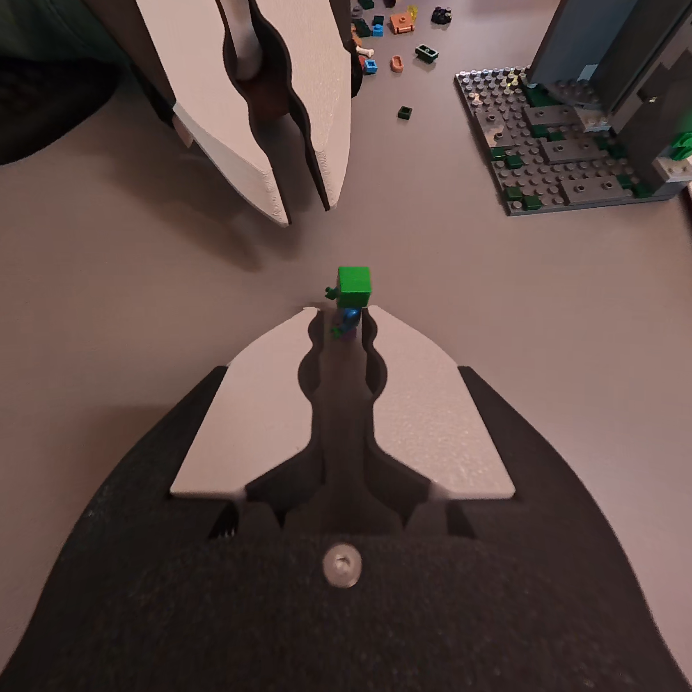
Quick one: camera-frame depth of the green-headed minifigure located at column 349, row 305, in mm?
132
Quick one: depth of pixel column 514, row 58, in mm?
239
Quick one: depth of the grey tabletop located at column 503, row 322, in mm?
165
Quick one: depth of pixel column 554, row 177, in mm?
194
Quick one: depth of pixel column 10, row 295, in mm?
171
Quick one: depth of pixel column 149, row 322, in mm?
165
